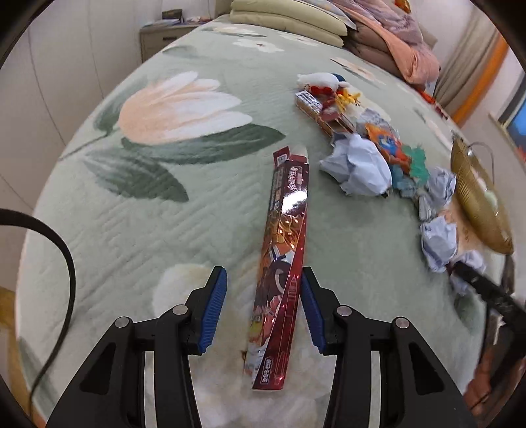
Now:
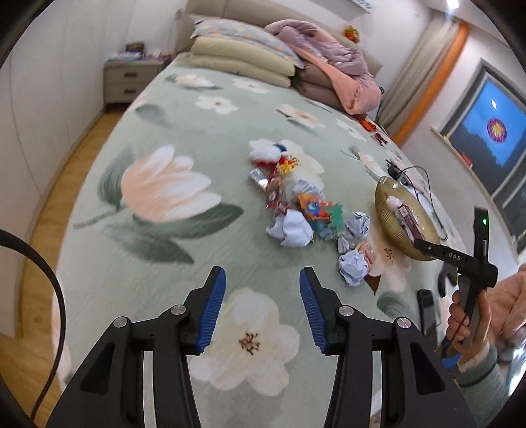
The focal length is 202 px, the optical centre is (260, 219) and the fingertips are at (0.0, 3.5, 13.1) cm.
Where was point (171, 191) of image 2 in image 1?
[182, 108]
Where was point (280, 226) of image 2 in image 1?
[343, 154]
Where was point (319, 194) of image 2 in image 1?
[394, 131]
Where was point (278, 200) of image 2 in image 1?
[336, 128]
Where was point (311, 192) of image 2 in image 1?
[384, 125]
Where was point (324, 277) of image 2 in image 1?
[400, 252]
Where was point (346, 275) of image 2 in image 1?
[430, 254]
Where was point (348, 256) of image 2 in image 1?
[437, 224]
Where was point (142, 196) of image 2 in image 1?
[142, 116]
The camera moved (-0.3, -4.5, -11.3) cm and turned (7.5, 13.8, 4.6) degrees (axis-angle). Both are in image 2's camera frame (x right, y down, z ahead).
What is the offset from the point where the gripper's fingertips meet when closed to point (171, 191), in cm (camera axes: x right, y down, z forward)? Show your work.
Same point in image 1: (182, 108)
Lens distortion: too large to triangulate
Depth by eye: about 28.7 cm
Right of the camera: about -13.6 cm
Down from the camera: about -4.4 cm
From the fingertips = (right, down, depth) - fingertips = (-13.6, -4.4, 28.7) - (0.0, 3.5, 13.1) = (-13.6, -7.9, 15.6) cm
If I closed now, would that point be between the fingertips? no
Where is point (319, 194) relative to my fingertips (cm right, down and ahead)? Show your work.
Same point in image 1: (394, 131)
Lens distortion: too large to triangulate
Depth by eye: about 33.9 cm
Right of the camera: about 10.2 cm
Down from the camera: about -4.4 cm
From the fingertips = (right, down, depth) - fingertips = (10.2, -4.4, 33.9) - (0.0, 3.5, 13.1) = (10.2, -7.9, 20.8) cm
If I closed now, would that point be between the fingertips? no
